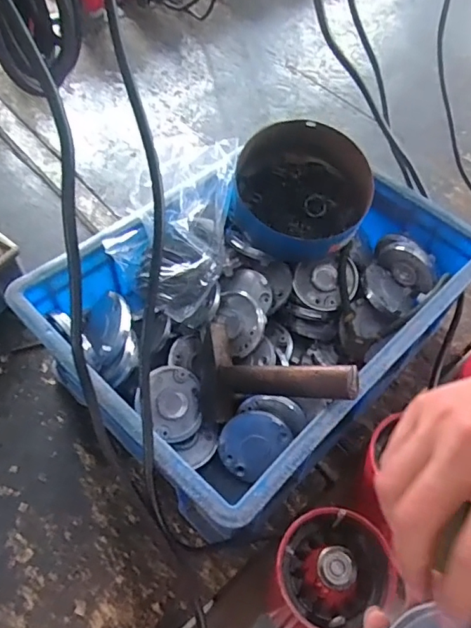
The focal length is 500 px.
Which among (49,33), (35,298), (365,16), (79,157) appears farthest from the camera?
(365,16)

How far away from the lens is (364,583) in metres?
0.339

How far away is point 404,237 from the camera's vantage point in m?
0.564

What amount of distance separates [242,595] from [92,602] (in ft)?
0.446

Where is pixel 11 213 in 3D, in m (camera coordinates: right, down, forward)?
(-0.315, -0.141, 0.711)

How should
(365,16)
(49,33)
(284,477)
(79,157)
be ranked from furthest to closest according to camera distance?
(365,16) > (79,157) > (284,477) > (49,33)

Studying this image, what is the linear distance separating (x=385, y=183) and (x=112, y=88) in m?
0.573

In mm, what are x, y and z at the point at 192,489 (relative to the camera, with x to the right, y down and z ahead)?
(-31, 127, 358)

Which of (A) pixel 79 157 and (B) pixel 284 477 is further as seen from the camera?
(A) pixel 79 157

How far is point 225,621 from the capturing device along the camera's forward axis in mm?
449

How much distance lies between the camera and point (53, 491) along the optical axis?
50.2 cm

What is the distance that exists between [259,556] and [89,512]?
0.172m

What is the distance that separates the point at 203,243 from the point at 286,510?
28.2 centimetres

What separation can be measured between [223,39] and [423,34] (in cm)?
45.3

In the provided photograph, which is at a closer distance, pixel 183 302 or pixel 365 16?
pixel 183 302

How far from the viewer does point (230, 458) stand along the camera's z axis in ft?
1.626

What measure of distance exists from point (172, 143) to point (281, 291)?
0.635 ft

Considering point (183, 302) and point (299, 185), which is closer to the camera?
point (183, 302)

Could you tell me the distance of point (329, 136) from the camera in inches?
21.40

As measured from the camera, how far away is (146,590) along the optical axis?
0.453m

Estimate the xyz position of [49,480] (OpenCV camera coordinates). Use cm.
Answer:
(-18.9, 17.0, 50.9)

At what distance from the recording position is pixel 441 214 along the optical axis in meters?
0.532

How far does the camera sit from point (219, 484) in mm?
501
